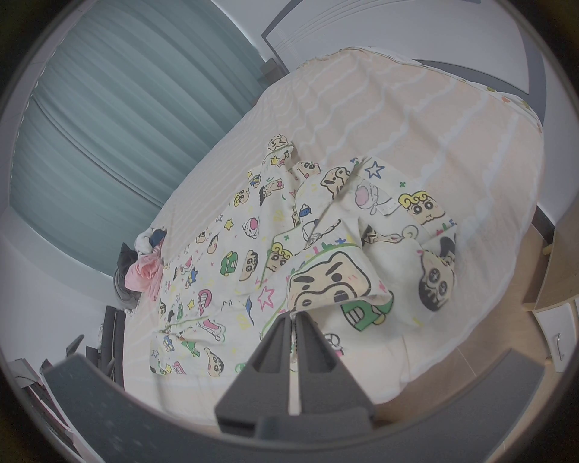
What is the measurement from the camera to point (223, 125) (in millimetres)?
1216

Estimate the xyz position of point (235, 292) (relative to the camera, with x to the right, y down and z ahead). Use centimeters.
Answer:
(-8.2, 9.3, 22.2)

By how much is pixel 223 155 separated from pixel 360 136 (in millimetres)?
697

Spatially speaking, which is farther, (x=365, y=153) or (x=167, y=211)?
(x=167, y=211)

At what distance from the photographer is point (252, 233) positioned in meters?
0.274

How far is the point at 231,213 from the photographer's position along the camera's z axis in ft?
1.058

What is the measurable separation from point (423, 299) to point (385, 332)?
0.042 meters

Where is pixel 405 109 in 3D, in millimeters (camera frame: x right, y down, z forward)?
(186, -195, 171)

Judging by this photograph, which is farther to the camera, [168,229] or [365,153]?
[168,229]

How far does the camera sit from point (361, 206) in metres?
0.185

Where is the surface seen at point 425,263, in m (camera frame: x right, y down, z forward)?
(0.105, 0.025, 0.095)

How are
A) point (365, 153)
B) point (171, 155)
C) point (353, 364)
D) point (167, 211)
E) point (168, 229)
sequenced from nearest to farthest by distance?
1. point (353, 364)
2. point (365, 153)
3. point (168, 229)
4. point (167, 211)
5. point (171, 155)

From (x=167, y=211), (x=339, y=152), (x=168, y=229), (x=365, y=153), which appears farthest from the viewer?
(x=167, y=211)

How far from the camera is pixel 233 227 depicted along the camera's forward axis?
310 millimetres

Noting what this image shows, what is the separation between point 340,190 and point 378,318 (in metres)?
0.158

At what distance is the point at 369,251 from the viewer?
130mm

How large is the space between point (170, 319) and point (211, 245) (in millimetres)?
227

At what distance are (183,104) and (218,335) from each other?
5.419ft

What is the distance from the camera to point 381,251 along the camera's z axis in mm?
123

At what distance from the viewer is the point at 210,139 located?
1243 millimetres

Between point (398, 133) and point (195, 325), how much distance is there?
469mm

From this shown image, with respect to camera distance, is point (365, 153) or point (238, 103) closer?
point (365, 153)

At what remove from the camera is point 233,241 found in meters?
0.295
